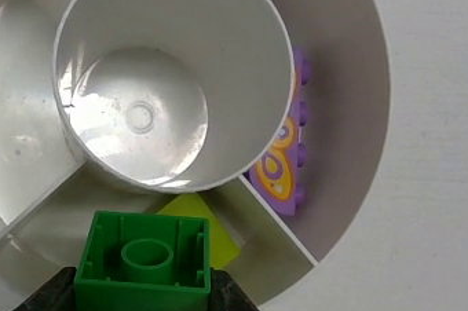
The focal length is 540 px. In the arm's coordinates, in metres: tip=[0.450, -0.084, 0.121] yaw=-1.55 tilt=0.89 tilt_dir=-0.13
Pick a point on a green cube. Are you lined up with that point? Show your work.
Green cube: pixel (142, 285)
Where the gripper would land, going straight down: (145, 282)
Error right in the image ≈ -0.004 m
Error up in the image ≈ 0.001 m
Image right, in the arm's axes = (cos(yaw), sin(yaw)) = (cos(-1.55), sin(-1.55)) = (0.021, -1.000)
Image up, in the arm's axes = (-sin(yaw), cos(yaw)) = (1.000, 0.021)
Move = error right × image right + error up × image up = -0.004 × (0.021, -1.000) + 0.001 × (1.000, 0.021) = (0.001, 0.004) m
Target = tip + move = (0.450, -0.084) + (0.001, 0.004) = (0.451, -0.080) m
Length of the move = √(0.001² + 0.004²) = 0.004 m
Lined up (within 0.02 m)? 0.004 < 0.02, so yes
